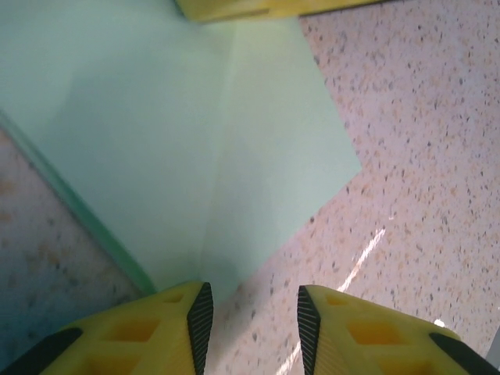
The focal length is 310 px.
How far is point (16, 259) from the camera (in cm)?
7.1
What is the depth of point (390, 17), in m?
0.135
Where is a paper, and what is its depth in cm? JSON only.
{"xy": [195, 132], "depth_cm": 9.2}
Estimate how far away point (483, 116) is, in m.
0.182
